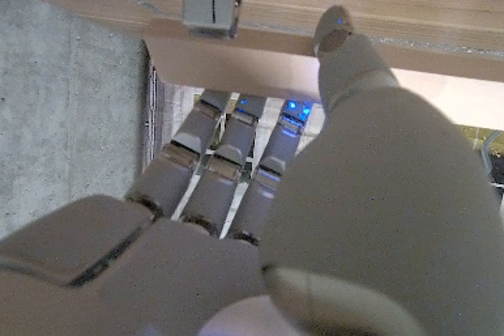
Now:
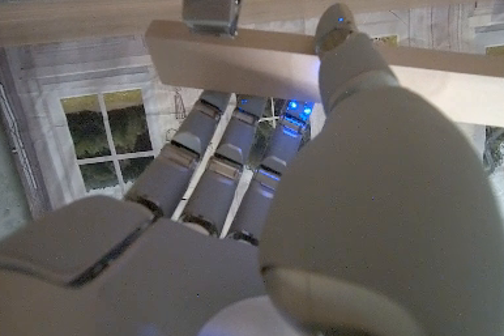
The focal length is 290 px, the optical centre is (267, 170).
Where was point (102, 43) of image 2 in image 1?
hidden
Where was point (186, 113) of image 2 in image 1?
hidden
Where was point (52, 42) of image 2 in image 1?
hidden
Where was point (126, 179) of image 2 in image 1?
hidden
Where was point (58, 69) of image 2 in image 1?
hidden
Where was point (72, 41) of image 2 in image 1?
hidden
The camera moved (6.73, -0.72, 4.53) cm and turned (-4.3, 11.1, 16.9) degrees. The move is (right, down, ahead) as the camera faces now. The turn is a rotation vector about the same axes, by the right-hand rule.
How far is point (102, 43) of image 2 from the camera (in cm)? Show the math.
Match in image 1: hidden, so can't triangulate
Depth: about 57.0 cm
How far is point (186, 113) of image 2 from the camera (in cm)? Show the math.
Match in image 1: hidden, so can't triangulate
Depth: about 60.8 cm
